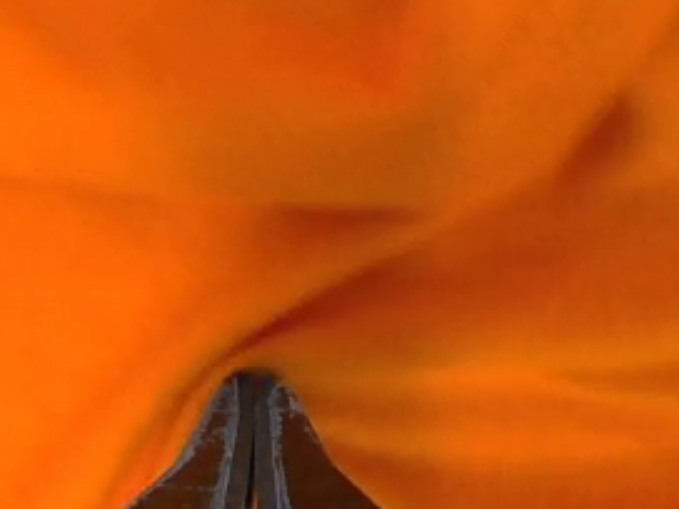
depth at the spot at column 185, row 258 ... 15 centimeters
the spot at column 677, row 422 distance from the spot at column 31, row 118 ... 10 centimeters
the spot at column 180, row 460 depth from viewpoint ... 11 centimeters
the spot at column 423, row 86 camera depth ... 13 centimeters
